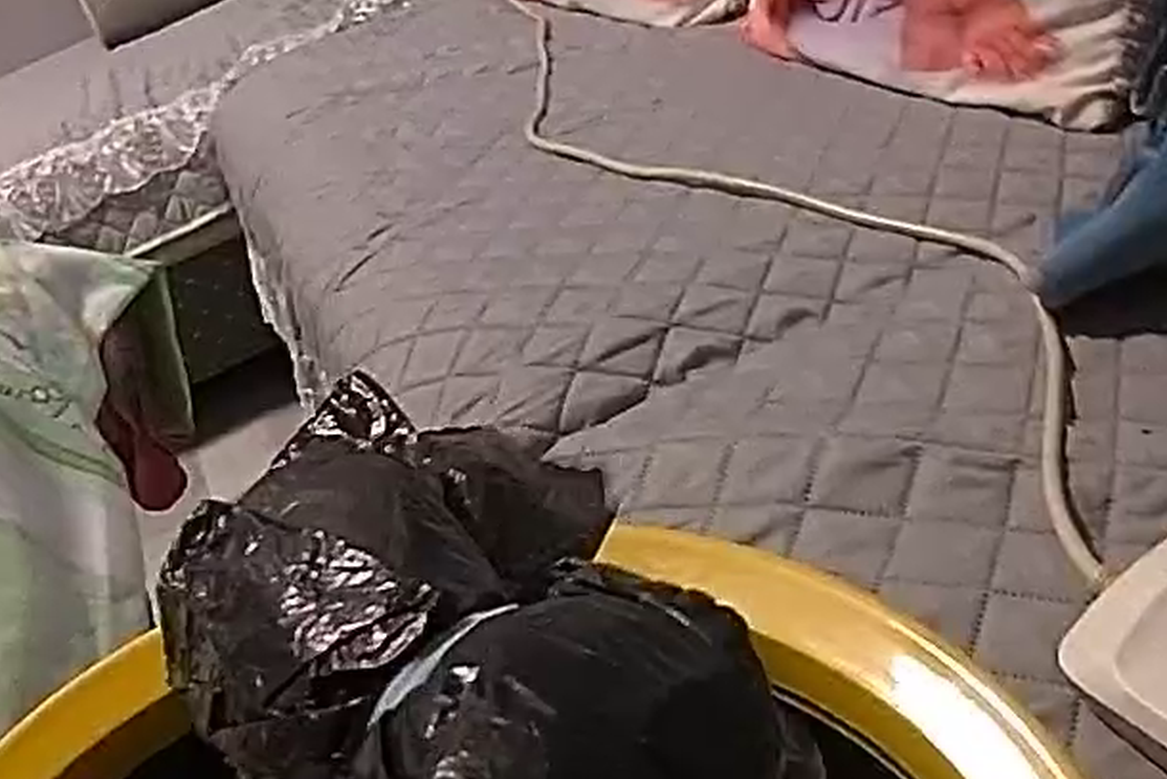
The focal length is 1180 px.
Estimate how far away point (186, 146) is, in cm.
133.7
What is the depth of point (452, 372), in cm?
59.1
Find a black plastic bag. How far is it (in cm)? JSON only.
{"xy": [297, 590], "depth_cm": 14.5}
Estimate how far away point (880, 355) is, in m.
0.50
